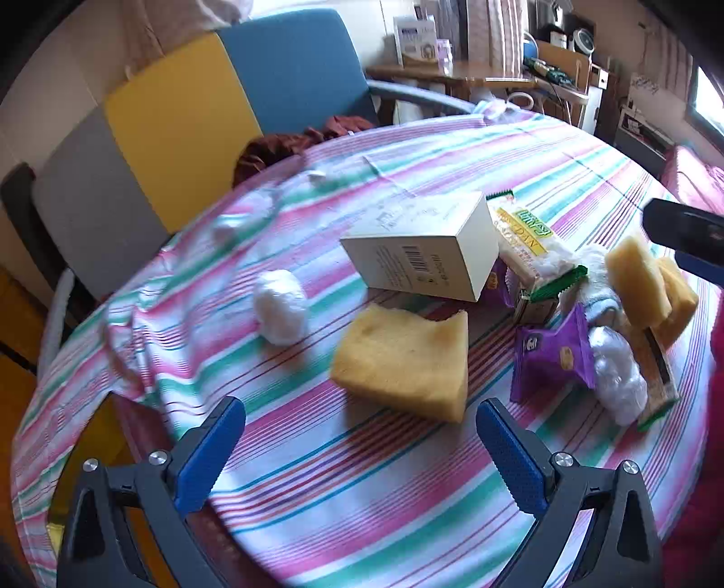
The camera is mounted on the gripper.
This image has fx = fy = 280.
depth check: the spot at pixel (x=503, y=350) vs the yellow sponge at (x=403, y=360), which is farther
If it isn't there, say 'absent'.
The spot at pixel (x=503, y=350).
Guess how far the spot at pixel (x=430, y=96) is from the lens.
0.535 metres.
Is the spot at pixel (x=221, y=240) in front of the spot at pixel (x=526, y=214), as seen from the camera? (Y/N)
N.
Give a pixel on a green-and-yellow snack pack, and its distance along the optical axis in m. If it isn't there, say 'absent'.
(x=530, y=240), 0.166 metres
